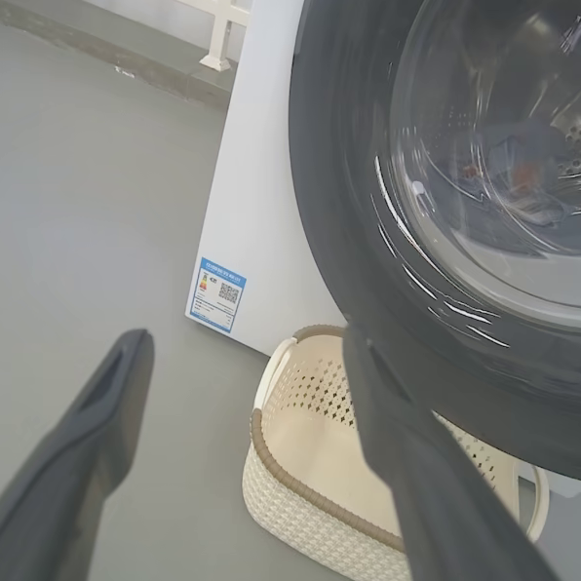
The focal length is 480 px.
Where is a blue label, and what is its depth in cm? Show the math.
Location: (218, 294)
Edges: (193, 289), (239, 303)
Size in the image = sqrt((239 - 193)^2 + (303 - 289)^2) = 48 px
Actual size ≈ 6.2 cm
Distance = focal length * actual size / size in the image = 480 * 6.2 / 48 = 62.0 cm
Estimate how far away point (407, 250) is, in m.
0.429
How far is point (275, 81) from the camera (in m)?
0.429
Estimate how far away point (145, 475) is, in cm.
46.0
